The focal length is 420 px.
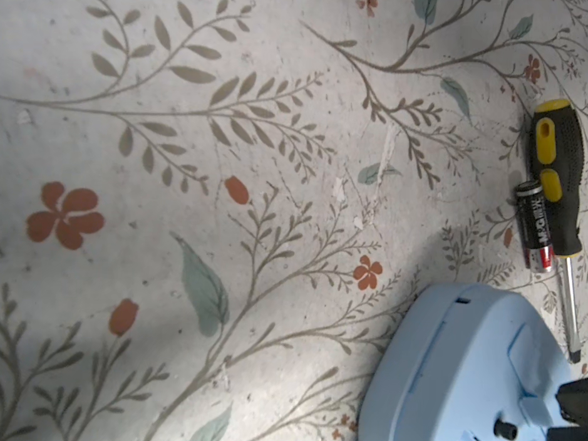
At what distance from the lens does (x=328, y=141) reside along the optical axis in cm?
15.9

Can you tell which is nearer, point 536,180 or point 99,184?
point 99,184

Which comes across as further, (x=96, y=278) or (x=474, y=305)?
(x=474, y=305)

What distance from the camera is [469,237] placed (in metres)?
0.200

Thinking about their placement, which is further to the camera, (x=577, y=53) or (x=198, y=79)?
(x=577, y=53)

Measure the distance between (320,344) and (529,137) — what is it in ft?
0.557

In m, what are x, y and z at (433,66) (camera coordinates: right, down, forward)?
(0.064, -0.065, 0.190)

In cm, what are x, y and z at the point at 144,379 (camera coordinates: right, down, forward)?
(-4.2, 4.3, 12.3)

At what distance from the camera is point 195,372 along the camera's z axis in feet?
0.428

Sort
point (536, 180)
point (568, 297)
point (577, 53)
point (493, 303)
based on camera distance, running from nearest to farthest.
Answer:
point (493, 303), point (536, 180), point (568, 297), point (577, 53)

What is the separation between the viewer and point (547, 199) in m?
0.223

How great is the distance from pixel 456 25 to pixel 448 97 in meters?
0.033

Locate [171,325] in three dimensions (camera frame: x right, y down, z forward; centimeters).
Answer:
(-3.5, 3.0, 12.7)

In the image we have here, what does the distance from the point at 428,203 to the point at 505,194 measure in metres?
0.061

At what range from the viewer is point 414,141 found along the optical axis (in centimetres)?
18.2

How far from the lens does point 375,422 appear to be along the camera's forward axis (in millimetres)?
150

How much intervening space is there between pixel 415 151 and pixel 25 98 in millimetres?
137

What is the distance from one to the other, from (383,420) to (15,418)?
0.111 m

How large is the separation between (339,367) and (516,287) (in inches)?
4.94

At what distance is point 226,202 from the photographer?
13.8 cm

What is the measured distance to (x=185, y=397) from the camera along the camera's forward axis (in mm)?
128

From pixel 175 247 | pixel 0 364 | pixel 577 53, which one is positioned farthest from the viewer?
pixel 577 53

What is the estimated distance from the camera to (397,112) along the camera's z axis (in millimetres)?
178
